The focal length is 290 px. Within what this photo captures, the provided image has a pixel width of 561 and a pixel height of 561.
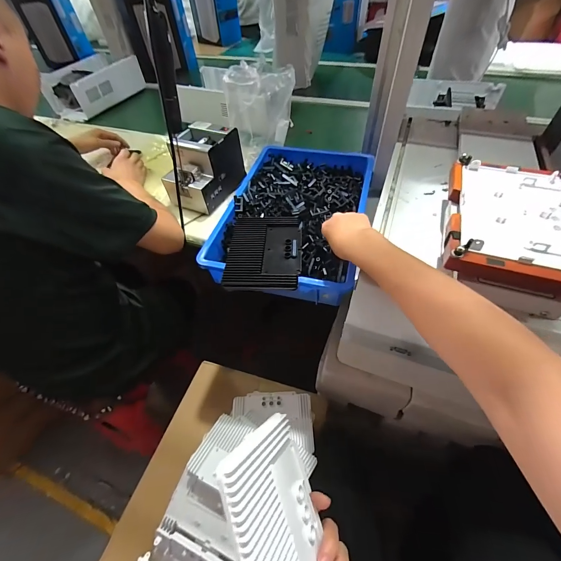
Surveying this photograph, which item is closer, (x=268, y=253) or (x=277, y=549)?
(x=277, y=549)

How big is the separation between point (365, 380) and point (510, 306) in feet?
1.255

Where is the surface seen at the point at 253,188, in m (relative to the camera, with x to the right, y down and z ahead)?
(-0.061, -0.209, 0.655)

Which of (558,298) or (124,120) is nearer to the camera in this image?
(558,298)

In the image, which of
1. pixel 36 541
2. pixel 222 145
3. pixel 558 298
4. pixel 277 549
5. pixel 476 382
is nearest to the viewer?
pixel 277 549

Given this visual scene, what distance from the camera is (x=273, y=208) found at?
61.1 centimetres

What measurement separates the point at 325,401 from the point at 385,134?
2.172ft

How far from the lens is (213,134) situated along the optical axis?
0.724 m

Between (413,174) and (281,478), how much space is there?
52.5 centimetres

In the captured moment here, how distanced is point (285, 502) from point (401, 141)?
651 millimetres

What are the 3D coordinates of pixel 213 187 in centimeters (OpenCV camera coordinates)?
(-16.5, -22.6, 70.6)

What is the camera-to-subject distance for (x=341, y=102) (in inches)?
44.93

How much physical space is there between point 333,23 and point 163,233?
1.436 m

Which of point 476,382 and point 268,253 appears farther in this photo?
point 268,253

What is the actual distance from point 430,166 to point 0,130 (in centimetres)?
69.9

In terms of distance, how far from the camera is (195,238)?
0.702 meters

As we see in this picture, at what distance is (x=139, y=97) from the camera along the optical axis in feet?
4.433

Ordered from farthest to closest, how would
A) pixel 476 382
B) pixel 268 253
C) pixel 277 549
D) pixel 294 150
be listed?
1. pixel 294 150
2. pixel 268 253
3. pixel 476 382
4. pixel 277 549

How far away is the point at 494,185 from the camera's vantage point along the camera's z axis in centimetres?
40.2

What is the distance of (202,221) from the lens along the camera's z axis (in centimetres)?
72.5

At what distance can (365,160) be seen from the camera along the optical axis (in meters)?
0.728

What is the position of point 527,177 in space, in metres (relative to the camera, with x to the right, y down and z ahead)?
(0.344, -0.144, 0.401)

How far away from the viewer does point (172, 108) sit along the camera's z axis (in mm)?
581
